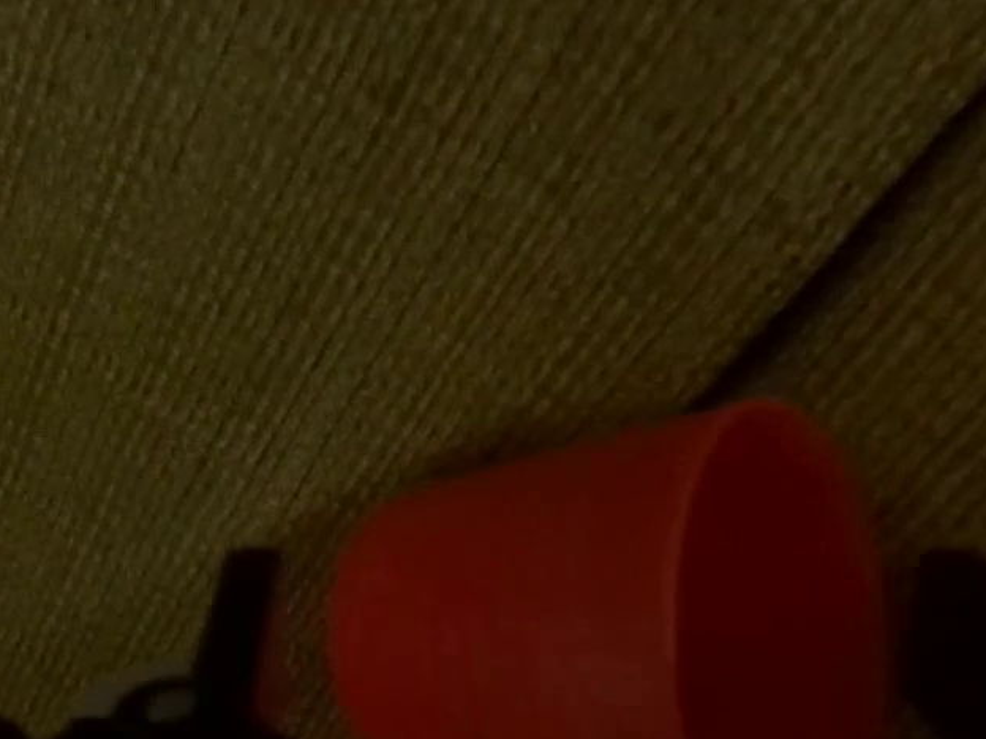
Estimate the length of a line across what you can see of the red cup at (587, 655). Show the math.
True size ≈ 9.9 cm
Edges: (339, 697), (883, 606)
Size in pixels = √((883 - 339)² + (697 - 606)²) = 552 px
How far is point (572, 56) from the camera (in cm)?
19.2
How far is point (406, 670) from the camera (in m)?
0.203
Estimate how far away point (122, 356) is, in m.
0.250
